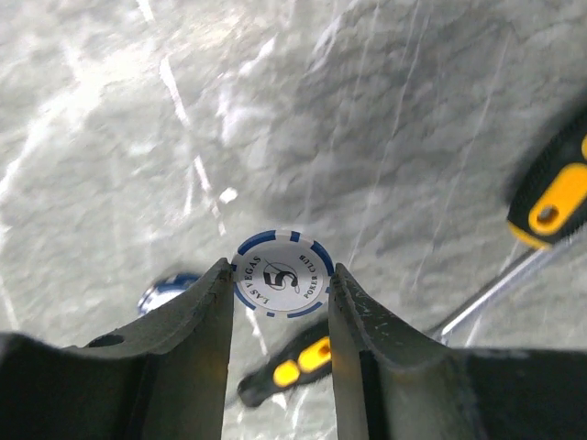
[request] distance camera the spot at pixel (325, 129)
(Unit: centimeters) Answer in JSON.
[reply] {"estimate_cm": 16.7}
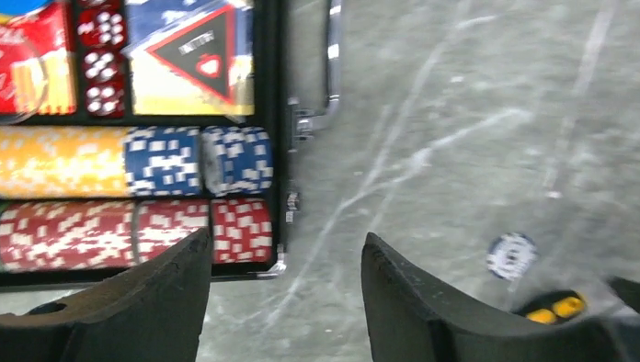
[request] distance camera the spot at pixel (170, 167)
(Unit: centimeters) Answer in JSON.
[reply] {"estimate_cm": 21.0}
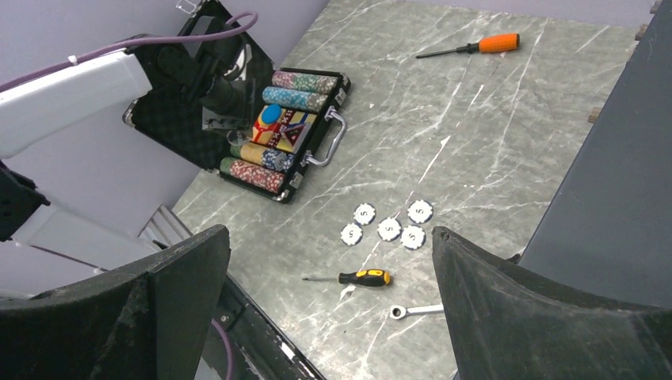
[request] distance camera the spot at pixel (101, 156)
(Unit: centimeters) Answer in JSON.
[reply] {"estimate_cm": 70.5}
